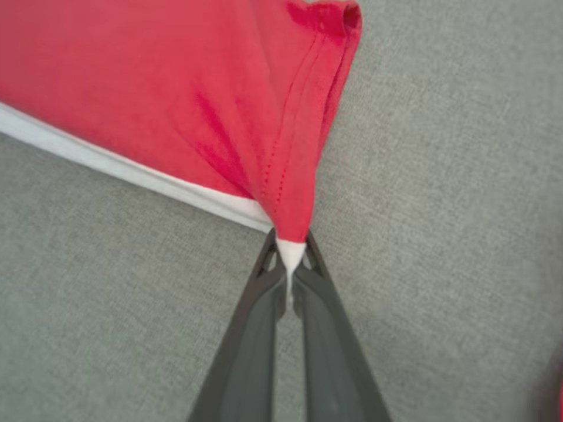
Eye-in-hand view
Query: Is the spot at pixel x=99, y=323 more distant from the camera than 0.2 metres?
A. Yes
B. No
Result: B
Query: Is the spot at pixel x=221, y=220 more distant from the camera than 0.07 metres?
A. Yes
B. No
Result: A
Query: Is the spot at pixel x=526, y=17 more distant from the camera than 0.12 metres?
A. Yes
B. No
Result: A
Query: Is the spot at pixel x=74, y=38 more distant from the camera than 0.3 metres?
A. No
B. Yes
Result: A
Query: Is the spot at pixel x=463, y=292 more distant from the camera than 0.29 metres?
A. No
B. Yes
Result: A
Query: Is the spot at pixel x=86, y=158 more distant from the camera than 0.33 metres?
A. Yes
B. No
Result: B
